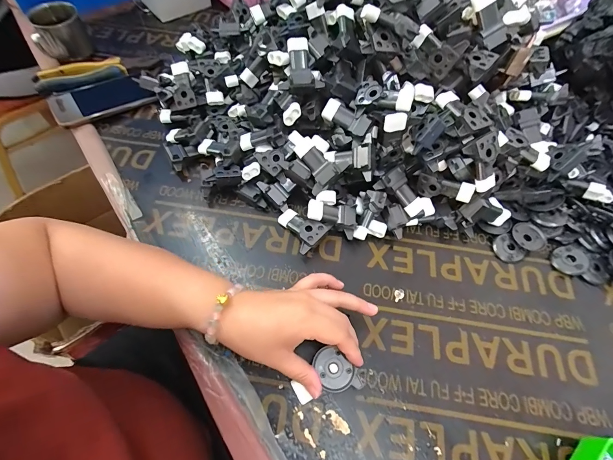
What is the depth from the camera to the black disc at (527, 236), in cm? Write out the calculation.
Edges: (516, 223), (541, 249)
True size parallel to the image plane ≈ 4.8 cm
Apparent size = sqrt((541 - 516)^2 + (249 - 223)^2) = 36 px
Focal length ≈ 310 px
Distance from the camera = focal length * true size / apparent size = 310 * 4.8 / 36 = 41.3 cm
